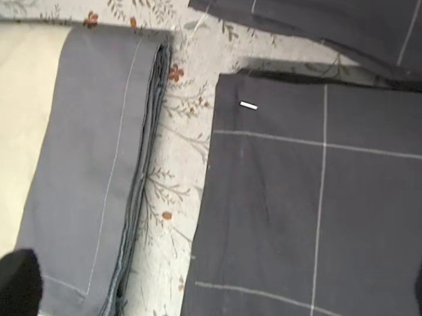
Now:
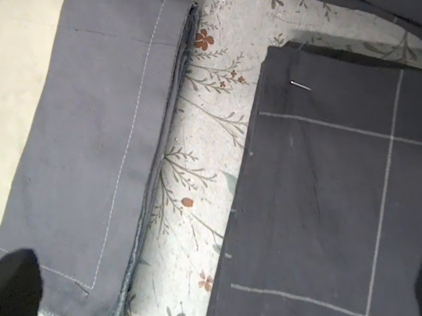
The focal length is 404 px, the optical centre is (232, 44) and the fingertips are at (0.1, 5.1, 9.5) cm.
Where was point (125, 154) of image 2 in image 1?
[111, 176]
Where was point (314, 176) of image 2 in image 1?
[262, 183]
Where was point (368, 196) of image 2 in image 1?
[307, 198]
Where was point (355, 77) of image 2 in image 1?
[291, 94]
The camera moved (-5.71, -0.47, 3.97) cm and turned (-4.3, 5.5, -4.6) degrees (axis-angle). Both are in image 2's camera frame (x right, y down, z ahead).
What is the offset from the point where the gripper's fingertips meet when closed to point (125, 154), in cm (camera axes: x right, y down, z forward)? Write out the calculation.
Match in image 1: (111, 176)
Lens distortion: small
Without the rotation = (111, 176) rotated by (4.3, -5.5, 4.6) degrees = (61, 135)
Shift in x = 61 - 125 = -64 px
Pixels from centre = 61 - 232 = -171 px
Depth = (focal length * move right - pixels from centre * move ahead) / shift = (404 * (-5.71) - (-171) * 3.97) / (-64) = (-2306.84 - (-678.87)) / (-64) = -1627.97 / (-64) = 25.4 cm
Right of the camera ≈ -6.7 cm
Down from the camera ≈ 6.5 cm
From the fingertips = (right, down, depth) - fingertips = (-6.7, 6.5, 25.4) - (0.1, 5.1, 9.5) = (-6.8, 1.4, 15.9) cm
Is that point where the fingertips would close? no
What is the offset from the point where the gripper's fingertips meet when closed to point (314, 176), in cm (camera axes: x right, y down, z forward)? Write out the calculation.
Match in image 1: (262, 183)
Lens distortion: small
Without the rotation = (262, 183) rotated by (4.3, -5.5, 4.6) degrees = (213, 150)
Shift in x = 213 - 314 = -101 px
Pixels from centre = 213 - 232 = -19 px
Depth = (focal length * move right - pixels from centre * move ahead) / shift = (404 * (-5.71) - (-19) * 3.97) / (-101) = (-2306.84 - (-75.43)) / (-101) = -2231.41 / (-101) = 22.1 cm
Right of the camera ≈ 4.5 cm
Down from the camera ≈ 6.8 cm
From the fingertips = (right, down, depth) - fingertips = (4.5, 6.8, 22.1) - (0.1, 5.1, 9.5) = (4.4, 1.7, 12.6) cm
Is that point where the fingertips would close? no
